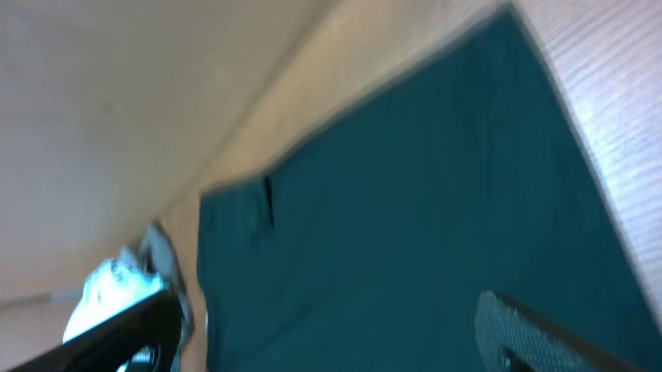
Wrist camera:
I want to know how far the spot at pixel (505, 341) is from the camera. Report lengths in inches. 3.1 in
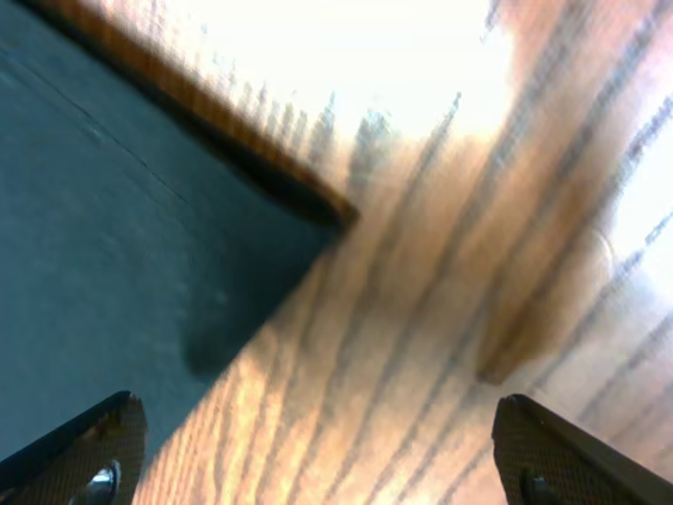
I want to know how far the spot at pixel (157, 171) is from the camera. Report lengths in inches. 4.1 in
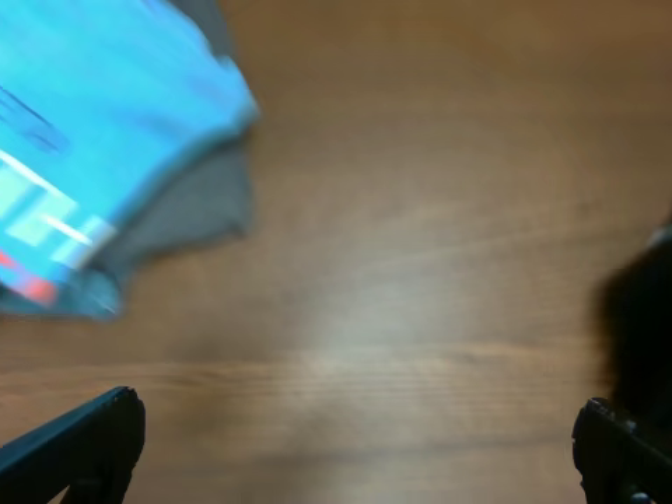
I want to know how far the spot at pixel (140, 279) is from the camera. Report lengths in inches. 14.3 in
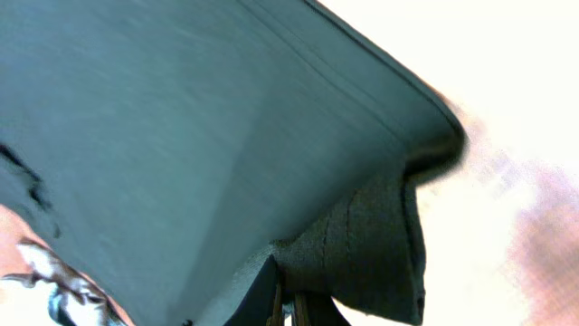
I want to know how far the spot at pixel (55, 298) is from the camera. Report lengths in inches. 22.4 in
